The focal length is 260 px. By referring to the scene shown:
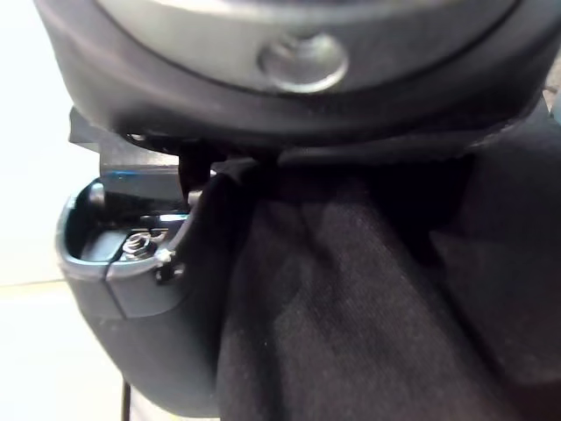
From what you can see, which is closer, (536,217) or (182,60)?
(182,60)

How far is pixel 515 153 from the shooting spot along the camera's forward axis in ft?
0.301

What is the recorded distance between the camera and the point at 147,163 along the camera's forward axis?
6.8 centimetres

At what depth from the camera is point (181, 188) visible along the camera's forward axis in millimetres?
68

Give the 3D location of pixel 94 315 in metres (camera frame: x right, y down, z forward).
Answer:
(-0.047, 0.025, 0.064)

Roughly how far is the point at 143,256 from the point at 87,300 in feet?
0.056

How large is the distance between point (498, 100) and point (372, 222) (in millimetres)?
39

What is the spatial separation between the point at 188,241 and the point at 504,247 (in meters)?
0.086

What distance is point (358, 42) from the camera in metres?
0.044

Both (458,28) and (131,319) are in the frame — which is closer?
(458,28)

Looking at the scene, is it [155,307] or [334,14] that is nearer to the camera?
[334,14]

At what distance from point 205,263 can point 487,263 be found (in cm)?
7.6

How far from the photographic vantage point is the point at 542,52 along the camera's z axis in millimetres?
47

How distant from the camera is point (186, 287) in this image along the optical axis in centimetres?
6.3

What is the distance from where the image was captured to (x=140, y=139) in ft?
0.216

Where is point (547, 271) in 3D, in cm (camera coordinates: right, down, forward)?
(7.0, 1.5, 7.0)

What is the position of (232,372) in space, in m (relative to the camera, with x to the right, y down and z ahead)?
(-0.012, 0.037, 0.062)

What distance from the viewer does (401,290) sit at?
0.065m

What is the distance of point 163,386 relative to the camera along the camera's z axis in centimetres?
7.8

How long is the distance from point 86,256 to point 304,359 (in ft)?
0.193

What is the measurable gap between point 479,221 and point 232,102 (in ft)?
0.256
